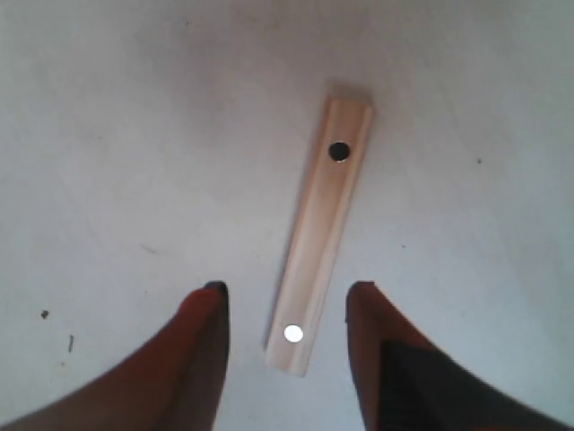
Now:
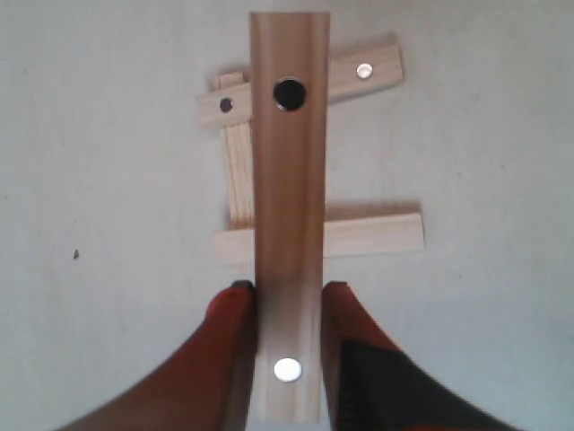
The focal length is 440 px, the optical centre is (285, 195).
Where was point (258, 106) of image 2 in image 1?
moved
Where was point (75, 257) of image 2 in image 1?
out of view
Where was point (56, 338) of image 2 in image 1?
out of view
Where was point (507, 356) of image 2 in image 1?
[68, 172]
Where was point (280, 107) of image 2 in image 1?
moved
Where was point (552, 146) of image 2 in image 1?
out of view
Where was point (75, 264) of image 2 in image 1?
out of view
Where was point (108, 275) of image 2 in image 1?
out of view
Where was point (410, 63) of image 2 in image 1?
out of view
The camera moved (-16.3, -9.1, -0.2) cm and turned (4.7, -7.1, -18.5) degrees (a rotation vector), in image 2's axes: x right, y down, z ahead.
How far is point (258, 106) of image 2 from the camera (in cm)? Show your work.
Match in image 1: it moved, so can't triangulate
Depth ≈ 9.3 cm
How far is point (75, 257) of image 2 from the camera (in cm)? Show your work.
Match in image 1: out of view, so can't triangulate
Depth ≈ 29.1 cm
